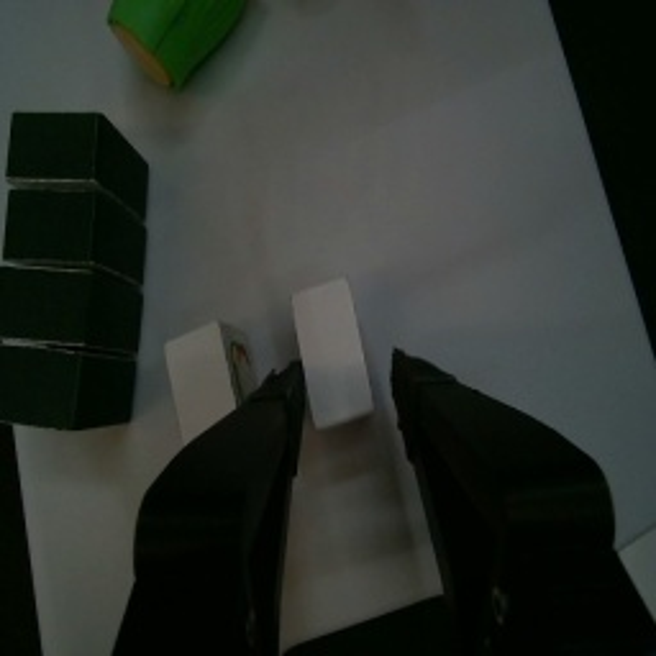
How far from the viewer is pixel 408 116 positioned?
15.5 cm

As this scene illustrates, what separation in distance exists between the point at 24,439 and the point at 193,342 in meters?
0.087

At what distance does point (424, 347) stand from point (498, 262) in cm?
3.6

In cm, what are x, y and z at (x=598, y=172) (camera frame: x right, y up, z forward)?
(9.9, 4.2, 14.7)

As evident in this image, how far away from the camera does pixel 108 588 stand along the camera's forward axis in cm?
14.2

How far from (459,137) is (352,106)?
42 millimetres

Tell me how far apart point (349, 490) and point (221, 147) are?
0.109m

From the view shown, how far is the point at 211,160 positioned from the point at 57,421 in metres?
0.087

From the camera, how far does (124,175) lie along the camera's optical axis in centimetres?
14.0

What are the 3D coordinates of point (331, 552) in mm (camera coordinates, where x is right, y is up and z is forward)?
(1, -58, 137)

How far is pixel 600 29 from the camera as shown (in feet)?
0.509

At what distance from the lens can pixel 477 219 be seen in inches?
5.83

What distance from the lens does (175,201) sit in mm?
157

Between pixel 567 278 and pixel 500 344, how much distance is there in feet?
0.100

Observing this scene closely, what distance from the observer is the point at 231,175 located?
0.156 meters

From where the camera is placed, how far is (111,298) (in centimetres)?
13.4

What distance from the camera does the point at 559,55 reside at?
0.505ft

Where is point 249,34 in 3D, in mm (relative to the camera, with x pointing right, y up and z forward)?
(-33, 89, 163)
